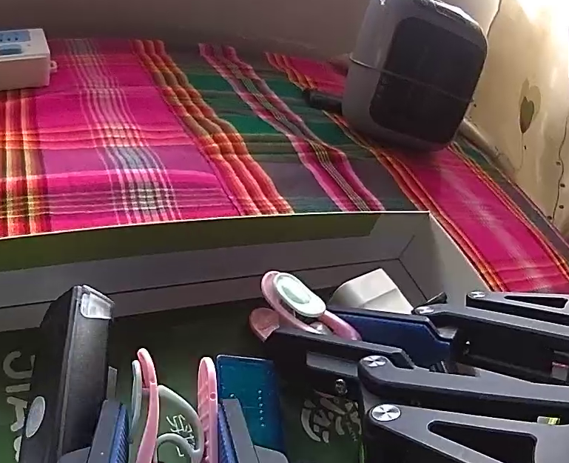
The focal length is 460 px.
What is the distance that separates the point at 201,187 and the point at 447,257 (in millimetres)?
136

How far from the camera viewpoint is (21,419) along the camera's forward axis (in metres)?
0.118

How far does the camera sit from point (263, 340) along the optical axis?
0.173 metres

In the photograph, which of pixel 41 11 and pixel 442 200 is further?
pixel 41 11

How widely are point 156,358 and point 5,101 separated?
225 millimetres

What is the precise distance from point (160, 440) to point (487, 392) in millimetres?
88

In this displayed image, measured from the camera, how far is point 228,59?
0.435 metres

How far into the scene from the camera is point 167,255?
0.552 feet

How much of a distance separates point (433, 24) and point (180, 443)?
0.347m

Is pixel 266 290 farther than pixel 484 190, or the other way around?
pixel 484 190

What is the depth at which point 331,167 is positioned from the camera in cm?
32.1

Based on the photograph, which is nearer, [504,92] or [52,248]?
[52,248]

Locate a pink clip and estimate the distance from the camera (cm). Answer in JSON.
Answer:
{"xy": [146, 438], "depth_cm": 10.2}

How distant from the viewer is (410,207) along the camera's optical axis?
32.0cm

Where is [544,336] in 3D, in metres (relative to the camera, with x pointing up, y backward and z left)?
(-0.030, -0.132, -0.089)

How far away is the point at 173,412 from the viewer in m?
0.121

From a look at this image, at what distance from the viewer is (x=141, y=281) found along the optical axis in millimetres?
169

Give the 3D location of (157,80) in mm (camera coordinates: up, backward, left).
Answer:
(125, -346, 96)
